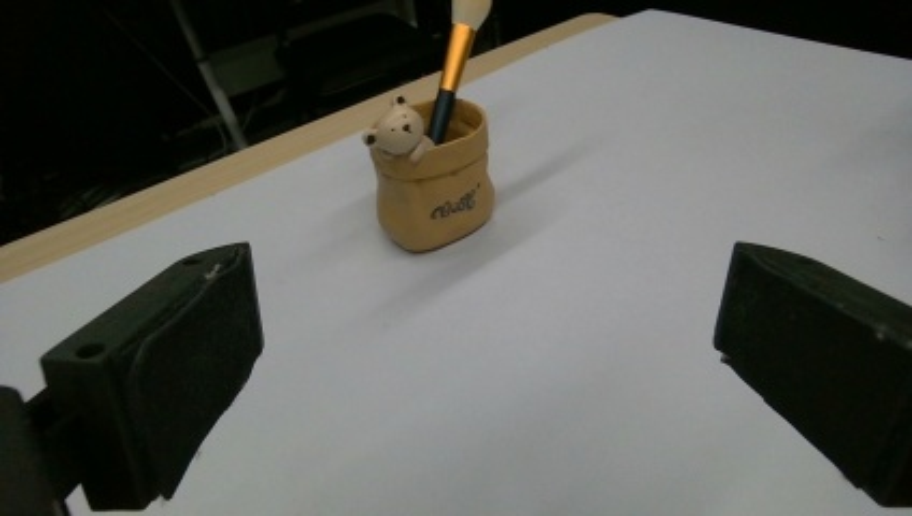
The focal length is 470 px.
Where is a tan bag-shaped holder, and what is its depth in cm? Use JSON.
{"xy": [435, 192], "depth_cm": 29.1}
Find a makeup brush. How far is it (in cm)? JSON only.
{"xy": [469, 24], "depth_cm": 28.1}
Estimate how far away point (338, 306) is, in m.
0.29
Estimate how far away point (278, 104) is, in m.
1.86
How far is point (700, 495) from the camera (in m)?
0.19
